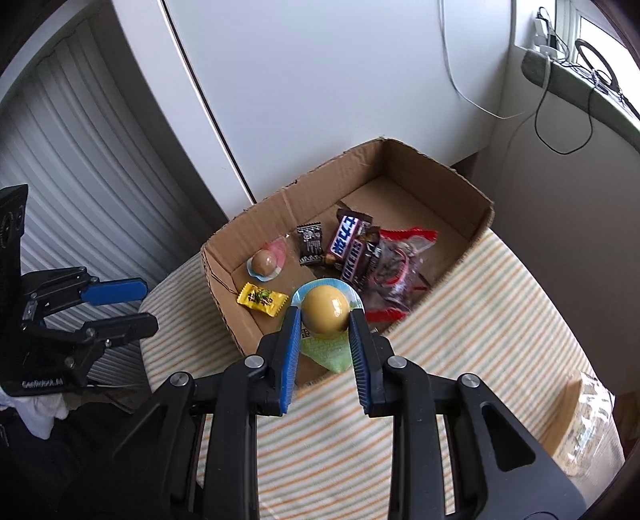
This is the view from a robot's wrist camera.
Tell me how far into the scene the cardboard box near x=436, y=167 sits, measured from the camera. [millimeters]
239 millimeters
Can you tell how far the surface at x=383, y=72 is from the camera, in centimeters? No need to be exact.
21 centimeters
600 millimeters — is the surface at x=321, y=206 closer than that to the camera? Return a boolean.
true
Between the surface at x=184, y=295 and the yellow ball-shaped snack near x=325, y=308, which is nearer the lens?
the yellow ball-shaped snack near x=325, y=308
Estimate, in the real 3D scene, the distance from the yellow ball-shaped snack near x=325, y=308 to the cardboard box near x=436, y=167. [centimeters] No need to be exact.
22 centimeters
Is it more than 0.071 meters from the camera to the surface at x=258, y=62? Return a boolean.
true
